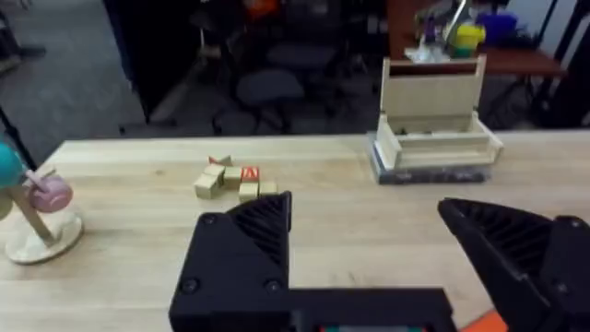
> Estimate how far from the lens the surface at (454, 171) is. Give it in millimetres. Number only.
588
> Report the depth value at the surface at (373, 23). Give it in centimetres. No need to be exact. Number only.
311
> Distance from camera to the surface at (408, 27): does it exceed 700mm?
yes
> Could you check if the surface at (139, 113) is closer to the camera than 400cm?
yes
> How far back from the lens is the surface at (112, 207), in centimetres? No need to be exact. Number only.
57
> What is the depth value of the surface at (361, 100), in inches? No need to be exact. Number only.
108
